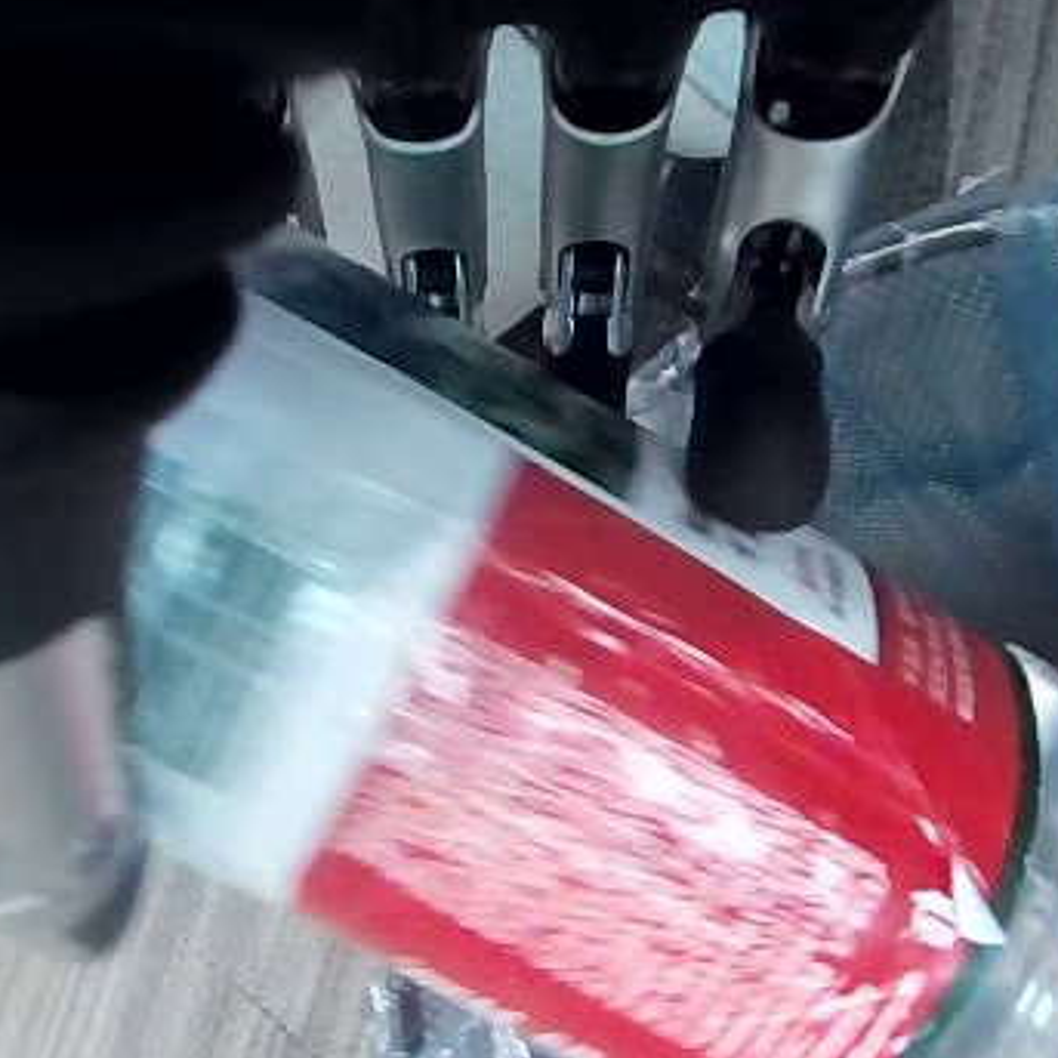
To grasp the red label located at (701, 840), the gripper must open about 5.6 cm.
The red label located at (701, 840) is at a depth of 8.5 cm.
